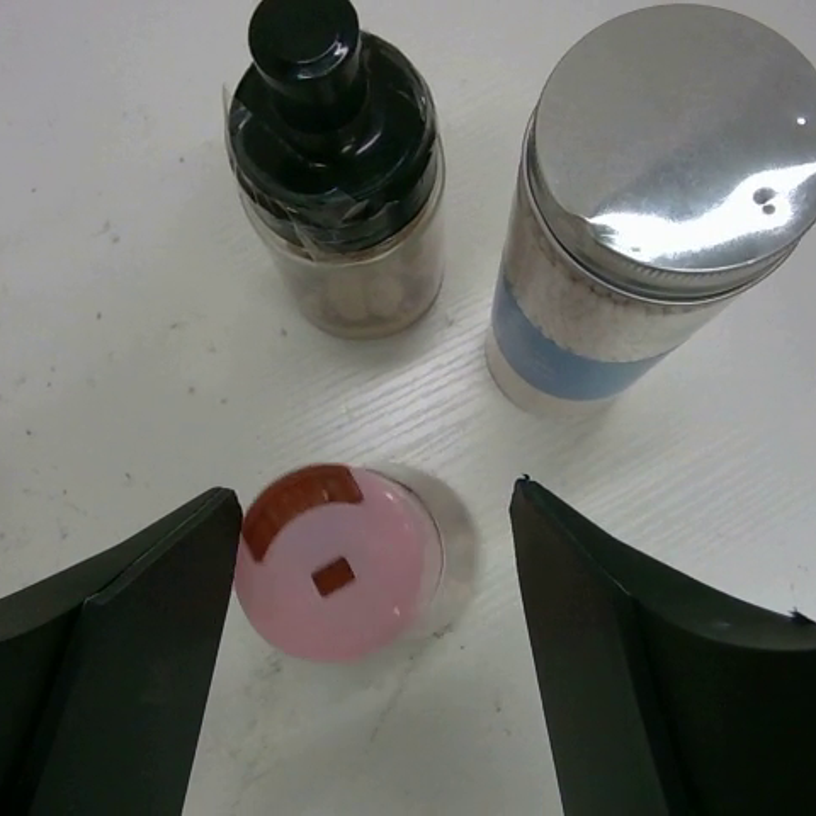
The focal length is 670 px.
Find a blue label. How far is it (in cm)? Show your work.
Position in the image: (553, 369)
Edge pixels: (492, 319), (628, 385)
Size in pixels = sqrt((628 - 492)^2 + (385 - 319)^2) = 151 px
Real size ≈ 4.8 cm
Distance = focal length * real size / size in pixels = 670 * 4.8 / 151 = 21.3 cm
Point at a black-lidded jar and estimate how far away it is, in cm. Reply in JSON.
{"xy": [334, 145], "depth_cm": 16.8}
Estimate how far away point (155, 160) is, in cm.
30.0
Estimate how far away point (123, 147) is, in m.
0.303
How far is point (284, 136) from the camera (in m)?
0.170
